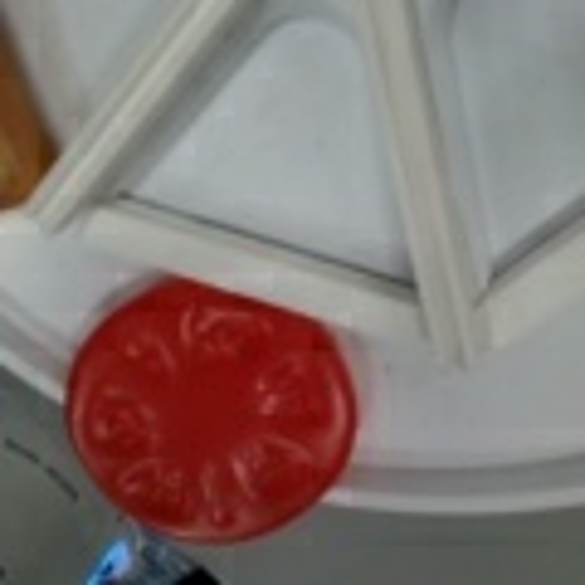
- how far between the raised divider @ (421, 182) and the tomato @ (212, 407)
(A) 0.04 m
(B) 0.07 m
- B
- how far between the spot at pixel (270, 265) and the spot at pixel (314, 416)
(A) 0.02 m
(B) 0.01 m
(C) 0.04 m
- C
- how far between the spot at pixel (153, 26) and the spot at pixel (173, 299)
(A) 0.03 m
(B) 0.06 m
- B
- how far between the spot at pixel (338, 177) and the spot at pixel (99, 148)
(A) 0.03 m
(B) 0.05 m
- B
